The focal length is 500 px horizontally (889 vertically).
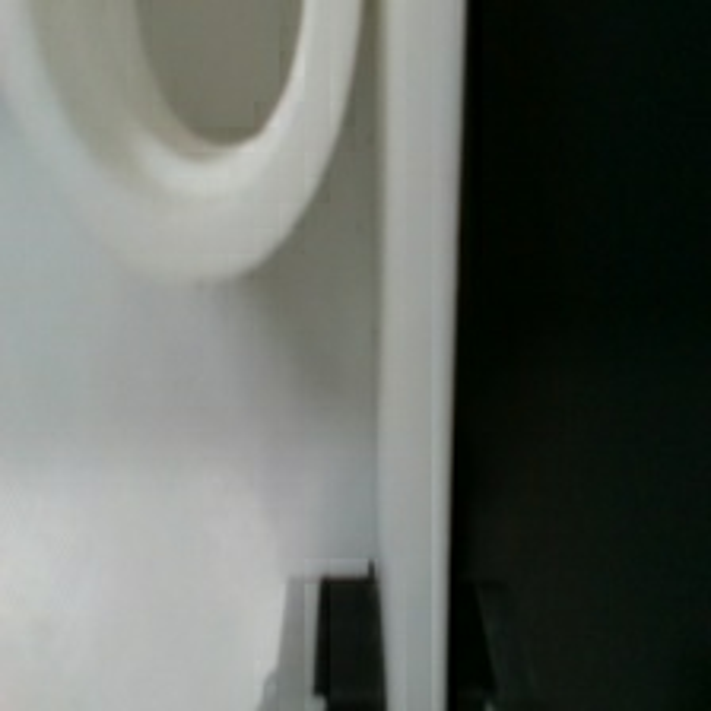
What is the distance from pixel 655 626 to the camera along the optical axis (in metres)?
0.10

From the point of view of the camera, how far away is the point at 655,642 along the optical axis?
101 millimetres

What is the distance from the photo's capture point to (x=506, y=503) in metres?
0.09

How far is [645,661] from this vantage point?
102mm

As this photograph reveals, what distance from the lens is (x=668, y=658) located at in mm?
102
